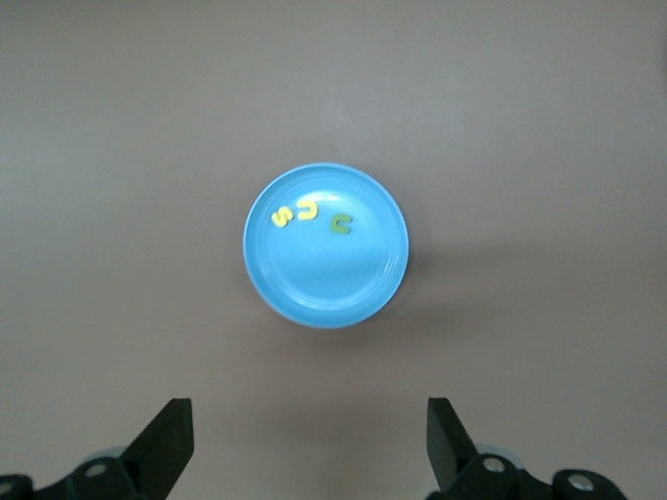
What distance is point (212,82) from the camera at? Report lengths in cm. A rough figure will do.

approximately 48 cm

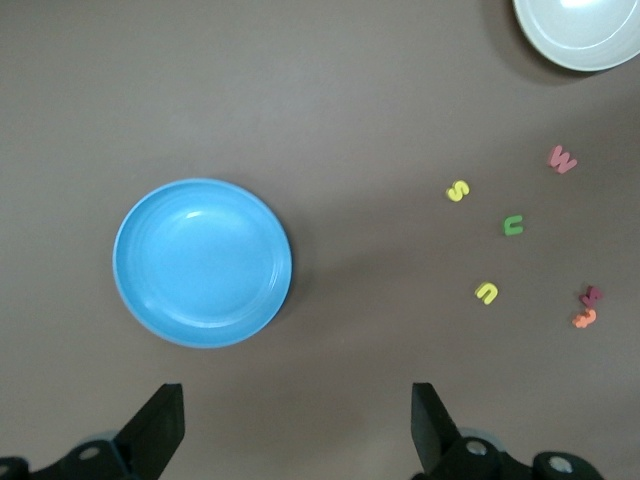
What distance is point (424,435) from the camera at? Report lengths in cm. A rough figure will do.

approximately 13 cm

